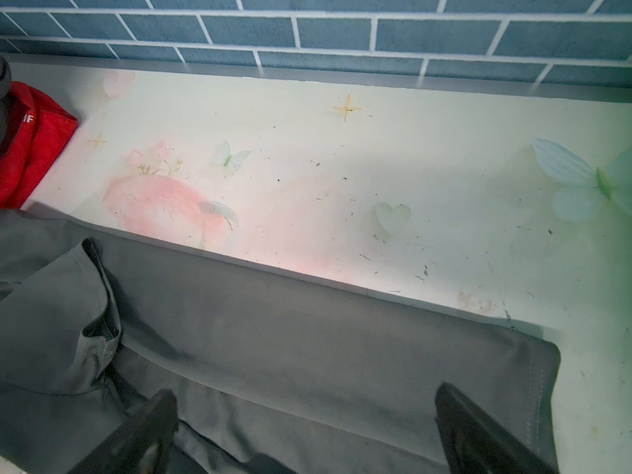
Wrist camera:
Q1. How far does the camera sit from the cloth at column 286, row 348 in millimetres? Number only.
A1. 236

Q2. Calculate the distance from pixel column 144, row 359 to the cloth at column 286, row 348. [millimetres] Number only.
A2. 141

Q3. How much distance lies between pixel column 364, row 125 and pixel column 63, row 209, point to point in millimetres? Number only.
A3. 383

Q4. How long would a straight line from pixel column 133, row 215 to pixel column 11, row 256 be in millimetres? Number only.
A4. 140

Q5. What distance separates pixel column 364, row 125 from the camera in millimetres? Number only.
A5. 311

Q6. Between pixel column 601, row 244 and pixel column 63, row 209, what's closest to the camera?
A6. pixel column 601, row 244

Q7. Measure the straight-line distance from pixel column 601, row 244 to pixel column 527, row 98. [millimetres] Number only.
A7. 155

